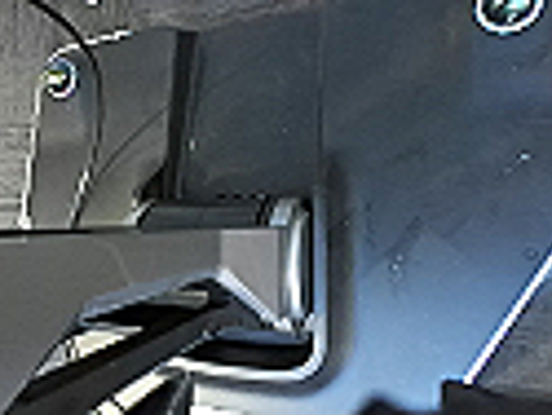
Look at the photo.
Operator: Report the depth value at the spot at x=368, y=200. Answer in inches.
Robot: Approximately 16 in
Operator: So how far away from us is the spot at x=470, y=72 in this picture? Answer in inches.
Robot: Approximately 15 in
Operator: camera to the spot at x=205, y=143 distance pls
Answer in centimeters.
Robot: Approximately 49 cm
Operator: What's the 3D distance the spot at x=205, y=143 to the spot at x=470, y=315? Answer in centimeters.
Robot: Approximately 35 cm
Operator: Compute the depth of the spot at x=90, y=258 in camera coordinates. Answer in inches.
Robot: Approximately 5 in
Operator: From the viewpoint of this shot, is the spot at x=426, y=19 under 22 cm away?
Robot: No
